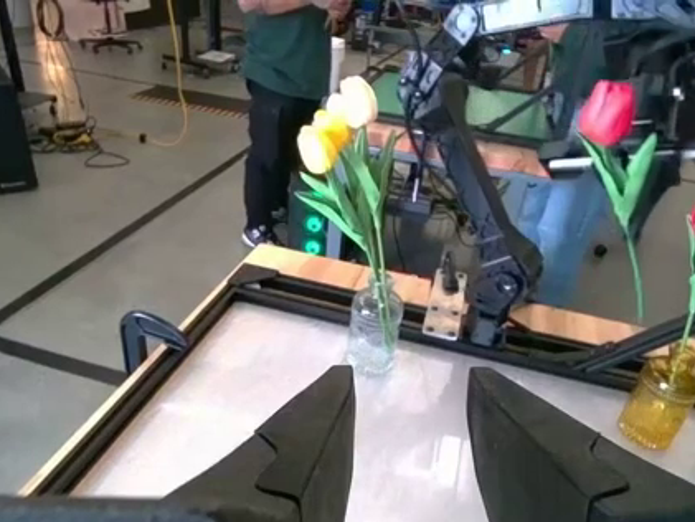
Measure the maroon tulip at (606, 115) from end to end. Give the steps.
Physical size: about 5.3 cm
Edges: (602, 144), (612, 82)
Apparent size = sqrt((612 - 602)^2 + (144 - 82)^2) = 63 px
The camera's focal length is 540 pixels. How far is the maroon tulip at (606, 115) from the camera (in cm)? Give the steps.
Distance = focal length * physical size / apparent size = 540 * 5.3 / 63 = 45.4 cm
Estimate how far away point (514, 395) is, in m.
0.090
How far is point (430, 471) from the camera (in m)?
0.575
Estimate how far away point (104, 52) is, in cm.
580.8
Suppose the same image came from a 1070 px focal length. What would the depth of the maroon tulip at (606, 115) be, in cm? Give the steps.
Distance = focal length * physical size / apparent size = 1070 * 5.3 / 63 = 90.0 cm
